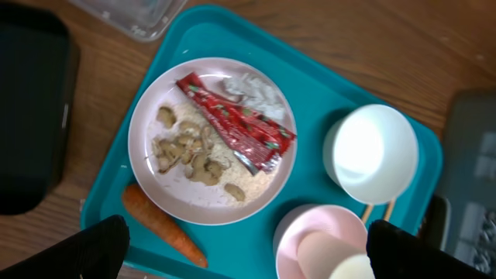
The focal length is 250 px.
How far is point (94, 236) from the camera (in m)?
0.08
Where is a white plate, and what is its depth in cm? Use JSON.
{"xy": [195, 202], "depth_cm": 29.1}
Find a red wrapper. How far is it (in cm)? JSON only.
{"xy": [259, 139], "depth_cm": 26.0}
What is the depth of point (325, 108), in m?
0.33
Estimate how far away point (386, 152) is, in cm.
34.0
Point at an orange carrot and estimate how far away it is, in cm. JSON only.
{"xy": [143, 210], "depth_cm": 25.5}
